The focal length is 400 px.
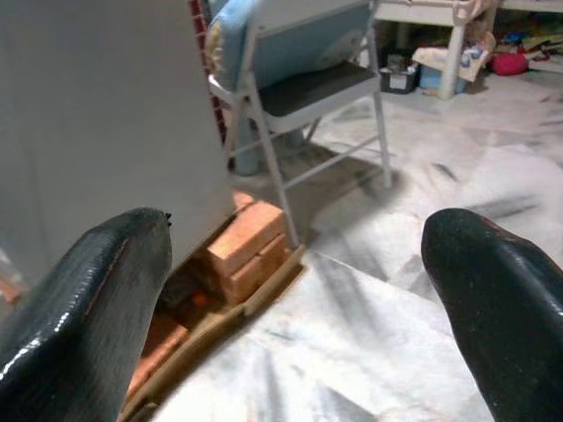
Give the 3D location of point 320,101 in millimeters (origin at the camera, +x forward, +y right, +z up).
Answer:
(997, 97, 272)

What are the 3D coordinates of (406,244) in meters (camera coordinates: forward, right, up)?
(1.113, 0.343, -0.092)

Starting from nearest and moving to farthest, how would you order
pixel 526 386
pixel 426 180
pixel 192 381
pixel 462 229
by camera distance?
pixel 526 386 → pixel 462 229 → pixel 192 381 → pixel 426 180

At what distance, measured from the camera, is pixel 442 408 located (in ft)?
2.601

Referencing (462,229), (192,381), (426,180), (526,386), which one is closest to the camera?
(526,386)

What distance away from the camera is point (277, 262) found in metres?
1.025

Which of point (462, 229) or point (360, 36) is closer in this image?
point (462, 229)

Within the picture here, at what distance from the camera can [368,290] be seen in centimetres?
101.0

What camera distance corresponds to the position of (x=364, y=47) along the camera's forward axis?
114.7cm

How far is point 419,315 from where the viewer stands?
37.21 inches

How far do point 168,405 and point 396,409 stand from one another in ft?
1.530

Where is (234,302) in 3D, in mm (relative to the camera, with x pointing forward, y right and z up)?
(978, -114, -223)

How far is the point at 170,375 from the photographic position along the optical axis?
0.861 m

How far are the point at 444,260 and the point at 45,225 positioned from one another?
2.077 feet

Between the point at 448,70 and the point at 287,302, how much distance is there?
1.236 metres

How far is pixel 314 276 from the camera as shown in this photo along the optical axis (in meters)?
1.059

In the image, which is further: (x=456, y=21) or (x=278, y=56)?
(x=456, y=21)

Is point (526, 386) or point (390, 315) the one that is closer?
point (526, 386)

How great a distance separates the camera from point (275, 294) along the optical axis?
1.022 m

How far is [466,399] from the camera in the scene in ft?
2.626

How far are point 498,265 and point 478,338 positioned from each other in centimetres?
1.6

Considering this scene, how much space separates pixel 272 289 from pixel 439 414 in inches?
17.61

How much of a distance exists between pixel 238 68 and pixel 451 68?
1.116m
